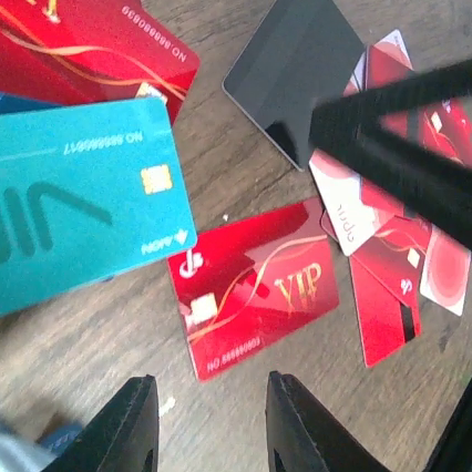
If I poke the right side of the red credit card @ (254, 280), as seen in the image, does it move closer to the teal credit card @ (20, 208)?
yes
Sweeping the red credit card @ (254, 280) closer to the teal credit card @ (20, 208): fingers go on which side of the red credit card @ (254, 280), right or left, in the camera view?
right
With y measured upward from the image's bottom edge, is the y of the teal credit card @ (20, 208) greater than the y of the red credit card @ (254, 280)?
yes
